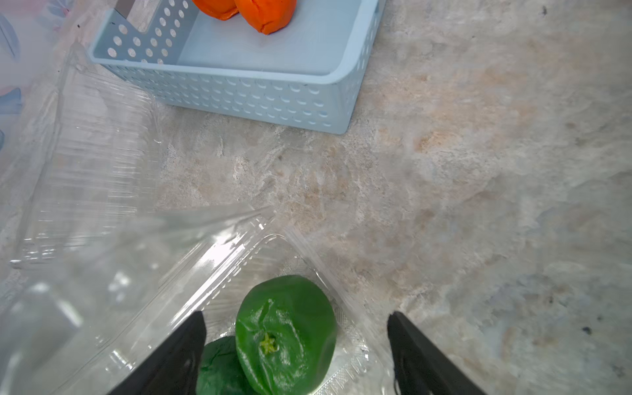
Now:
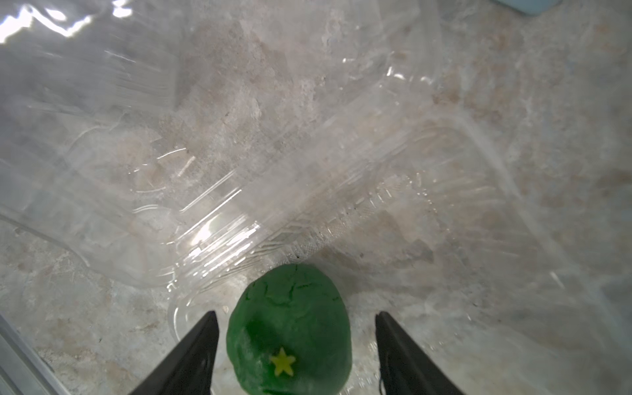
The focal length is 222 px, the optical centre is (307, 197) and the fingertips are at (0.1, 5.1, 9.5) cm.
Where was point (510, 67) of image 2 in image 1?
[342, 164]
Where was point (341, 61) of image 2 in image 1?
[247, 187]
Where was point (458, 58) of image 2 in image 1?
[311, 166]
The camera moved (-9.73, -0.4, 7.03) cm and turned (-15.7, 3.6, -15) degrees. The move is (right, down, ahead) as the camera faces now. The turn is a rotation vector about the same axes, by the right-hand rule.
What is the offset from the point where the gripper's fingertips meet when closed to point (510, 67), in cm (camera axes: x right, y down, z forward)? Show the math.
Same point in image 1: (342, 164)
Lens distortion: small
With the camera's turn undone = (342, 164) rotated by (15.7, -3.6, 15) degrees = (346, 108)
Parallax in x = 346 − 510 = -164 px
Pixels from centre = 346 − 307 = 39 px
Depth = (focal length × move right − pixels from centre × move ahead) ÷ parallax = (222 × (-9.73) − 39 × 7.03) ÷ (-164) = (-2160.06 − 274.17) ÷ (-164) = -2434.23 ÷ (-164) = 14.8 cm
Right of the camera ≈ 13.6 cm
Down from the camera ≈ -8.1 cm
From the fingertips = (right, down, depth) − fingertips = (13.6, -8.1, 14.8) − (0.1, 5.1, 9.5) = (13.5, -13.2, 5.3) cm
If I closed now, would that point be between the fingertips? no
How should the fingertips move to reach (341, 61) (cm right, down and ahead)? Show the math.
Same point in image 1: (247, 187)
Lens distortion: small
With the camera's turn undone = (247, 187) rotated by (15.7, -3.6, 15) degrees = (241, 105)
Parallax in x = 241 − 341 = -100 px
Pixels from centre = 241 − 307 = -66 px
Depth = (focal length × move right − pixels from centre × move ahead) ÷ parallax = (222 × (-9.73) − (-66) × 7.03) ÷ (-100) = (-2160.06 − (-463.98)) ÷ (-100) = -1696.08 ÷ (-100) = 17.0 cm
Right of the camera ≈ 2.6 cm
Down from the camera ≈ -9.7 cm
From the fingertips = (right, down, depth) − fingertips = (2.6, -9.7, 17.0) − (0.1, 5.1, 9.5) = (2.5, -14.8, 7.5) cm
If I closed now, would that point be between the fingertips? no
